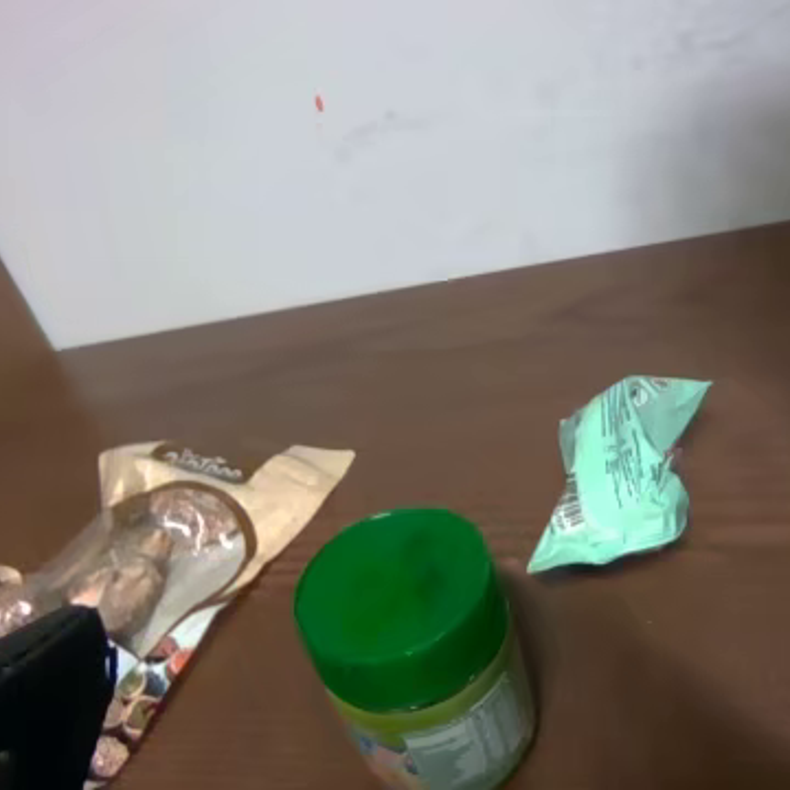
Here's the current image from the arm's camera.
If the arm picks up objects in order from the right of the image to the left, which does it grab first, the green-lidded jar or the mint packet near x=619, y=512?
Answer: The mint packet.
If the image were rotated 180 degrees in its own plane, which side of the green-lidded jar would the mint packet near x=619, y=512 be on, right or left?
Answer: Left.
